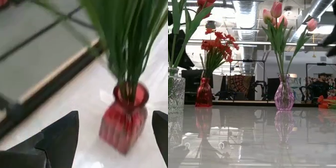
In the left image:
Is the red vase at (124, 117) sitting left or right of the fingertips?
Right.
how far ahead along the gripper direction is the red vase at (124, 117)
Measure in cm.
6.6 centimetres.
